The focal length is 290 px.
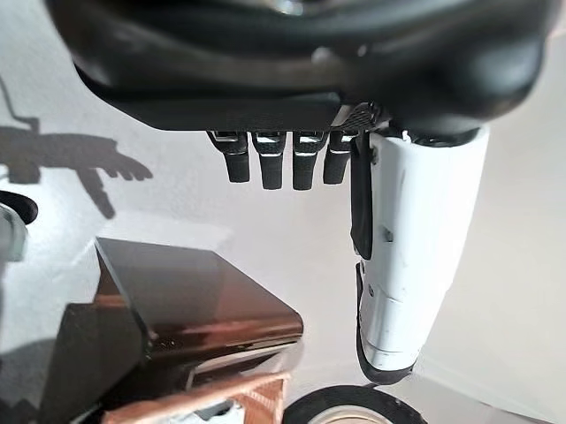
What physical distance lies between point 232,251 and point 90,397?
0.427m

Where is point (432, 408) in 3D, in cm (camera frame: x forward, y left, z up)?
(127.5, -64.2, -90.6)

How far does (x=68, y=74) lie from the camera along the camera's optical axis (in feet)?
1.759

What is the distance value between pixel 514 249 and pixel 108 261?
155.0 centimetres

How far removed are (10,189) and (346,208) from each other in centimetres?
98.4

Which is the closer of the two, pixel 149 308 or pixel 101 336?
pixel 149 308

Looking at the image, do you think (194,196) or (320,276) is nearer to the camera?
(194,196)

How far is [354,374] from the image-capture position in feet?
4.173

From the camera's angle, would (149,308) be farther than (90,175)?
No

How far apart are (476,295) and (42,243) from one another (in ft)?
5.462

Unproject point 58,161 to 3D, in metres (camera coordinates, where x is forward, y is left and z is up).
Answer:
(0.532, 0.434, 0.088)

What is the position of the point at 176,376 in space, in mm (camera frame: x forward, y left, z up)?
(344, 137, -204)

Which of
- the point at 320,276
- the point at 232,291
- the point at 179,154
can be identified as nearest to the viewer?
the point at 232,291

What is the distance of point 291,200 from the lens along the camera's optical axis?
0.954 m

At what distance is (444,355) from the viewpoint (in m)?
1.488

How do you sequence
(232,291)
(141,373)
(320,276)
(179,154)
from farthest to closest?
(320,276)
(179,154)
(232,291)
(141,373)

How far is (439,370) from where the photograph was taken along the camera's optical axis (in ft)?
4.931

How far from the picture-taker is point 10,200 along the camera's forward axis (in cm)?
47.9

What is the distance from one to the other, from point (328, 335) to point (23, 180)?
3.443 feet

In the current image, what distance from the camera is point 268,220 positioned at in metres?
0.893

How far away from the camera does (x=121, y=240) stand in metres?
0.607

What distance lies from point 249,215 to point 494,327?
4.275 ft

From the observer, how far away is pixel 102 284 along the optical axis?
1.924 ft
